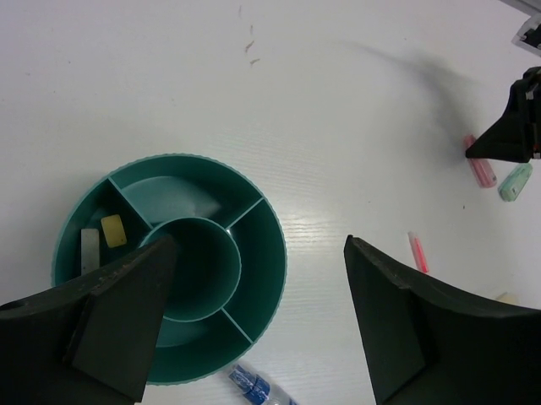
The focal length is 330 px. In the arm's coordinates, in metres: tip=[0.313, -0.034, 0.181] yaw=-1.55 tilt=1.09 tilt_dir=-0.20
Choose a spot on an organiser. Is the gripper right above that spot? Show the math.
Organiser: at (279, 252)
Where the gripper would land: (205, 251)
Error right in the picture ≈ 0.053 m
Error up in the picture ≈ -0.001 m
Picture right, in the arm's axes = (cos(yaw), sin(yaw)) = (cos(-1.55), sin(-1.55)) = (0.021, -1.000)
Picture up, in the arm's axes = (-sin(yaw), cos(yaw)) = (1.000, 0.021)
Move = error right * picture right + error up * picture up = 0.053 * (0.021, -1.000) + (-0.001) * (1.000, 0.021) = (0.000, -0.053) m
New position = tip + move = (0.313, -0.034) + (0.000, -0.053) = (0.313, -0.087) m
Distance to move = sqrt(0.000^2 + (-0.053)^2) = 0.053 m
Lined up (within 0.02 m)? 0.053 >= 0.02, so no
